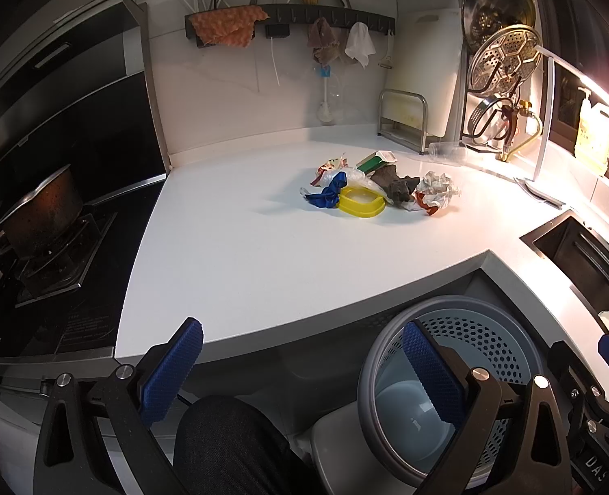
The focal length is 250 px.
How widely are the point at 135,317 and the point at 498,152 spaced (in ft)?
2.985

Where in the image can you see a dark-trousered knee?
(230, 446)

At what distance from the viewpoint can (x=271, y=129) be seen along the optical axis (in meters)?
0.663

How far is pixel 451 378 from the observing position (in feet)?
0.213

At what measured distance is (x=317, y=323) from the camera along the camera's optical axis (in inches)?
9.37

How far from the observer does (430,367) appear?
0.080m

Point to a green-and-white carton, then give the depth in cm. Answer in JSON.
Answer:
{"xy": [376, 160], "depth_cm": 36.7}

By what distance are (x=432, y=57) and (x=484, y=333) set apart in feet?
2.138

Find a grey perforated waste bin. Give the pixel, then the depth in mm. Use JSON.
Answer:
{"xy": [404, 412], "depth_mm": 387}

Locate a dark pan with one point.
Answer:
(39, 214)

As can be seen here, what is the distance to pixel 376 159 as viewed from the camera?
1.206 ft

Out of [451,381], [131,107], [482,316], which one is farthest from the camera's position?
[131,107]

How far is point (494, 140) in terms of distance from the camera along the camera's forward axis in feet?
1.851

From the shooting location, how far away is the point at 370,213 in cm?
35.3

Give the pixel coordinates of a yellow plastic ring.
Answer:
(361,201)

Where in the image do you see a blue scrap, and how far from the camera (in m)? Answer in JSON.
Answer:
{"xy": [326, 193], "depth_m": 0.376}

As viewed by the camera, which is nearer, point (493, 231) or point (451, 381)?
point (451, 381)

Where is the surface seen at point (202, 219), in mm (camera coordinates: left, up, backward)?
(163, 45, -373)

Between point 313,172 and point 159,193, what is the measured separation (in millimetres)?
343

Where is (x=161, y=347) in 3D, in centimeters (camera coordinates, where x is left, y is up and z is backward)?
(5.4, -3.7, -7.7)

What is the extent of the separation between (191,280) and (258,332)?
0.365ft

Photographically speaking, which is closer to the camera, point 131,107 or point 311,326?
point 311,326

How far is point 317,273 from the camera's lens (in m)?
0.272
